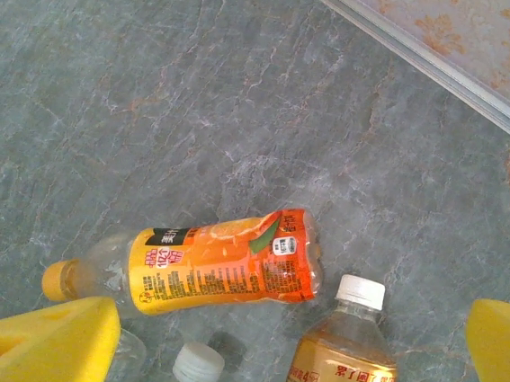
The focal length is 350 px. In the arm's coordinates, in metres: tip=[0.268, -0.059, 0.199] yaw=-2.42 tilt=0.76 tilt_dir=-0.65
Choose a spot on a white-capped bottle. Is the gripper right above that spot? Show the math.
White-capped bottle: at (346, 357)
Spot straight below the gripper: (336, 296)
Gap right in the image ≈ 0.009 m
Gap up in the image ≈ -0.032 m
Image right, in the arm's axes = (cos(yaw), sin(yaw)) = (cos(-2.42), sin(-2.42)) = (-0.751, -0.661)
Image up, in the arm's axes = (-sin(yaw), cos(yaw)) = (0.661, -0.751)
Move = gap right * image right + gap up * image up = 0.009 * (-0.751, -0.661) + (-0.032) * (0.661, -0.751) = (-0.028, 0.018) m
Goal = tip + move = (0.268, -0.059) + (-0.028, 0.018) = (0.240, -0.041) m
Distance to move = sqrt((-0.028)^2 + 0.018^2) = 0.033 m
Lined up (within 0.02 m)? 0.033 >= 0.02, so no
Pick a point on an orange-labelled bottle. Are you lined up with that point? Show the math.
Orange-labelled bottle: at (226, 267)
Spot straight below the gripper: (336, 296)
Gap right in the image ≈ -0.066 m
Gap up in the image ≈ 0.018 m
Image right, in the arm's axes = (cos(yaw), sin(yaw)) = (cos(-2.42), sin(-2.42)) = (-0.751, -0.661)
Image up, in the arm's axes = (-sin(yaw), cos(yaw)) = (0.661, -0.751)
Move = gap right * image right + gap up * image up = -0.066 * (-0.751, -0.661) + 0.018 * (0.661, -0.751) = (0.061, 0.030) m
Goal = tip + move = (0.268, -0.059) + (0.061, 0.030) = (0.329, -0.029) m
Distance to move = sqrt(0.061^2 + 0.030^2) = 0.068 m
Lined up (within 0.02 m)? 0.068 >= 0.02, so no
